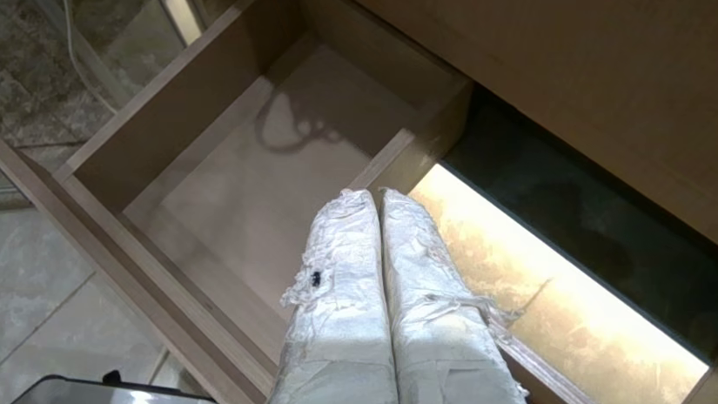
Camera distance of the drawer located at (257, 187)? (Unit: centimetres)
72.6
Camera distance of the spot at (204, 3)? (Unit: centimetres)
77.0
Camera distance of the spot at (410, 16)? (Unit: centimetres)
56.3
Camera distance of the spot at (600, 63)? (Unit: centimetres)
42.8
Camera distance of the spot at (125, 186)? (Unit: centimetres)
69.9
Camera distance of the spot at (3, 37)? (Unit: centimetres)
117.9
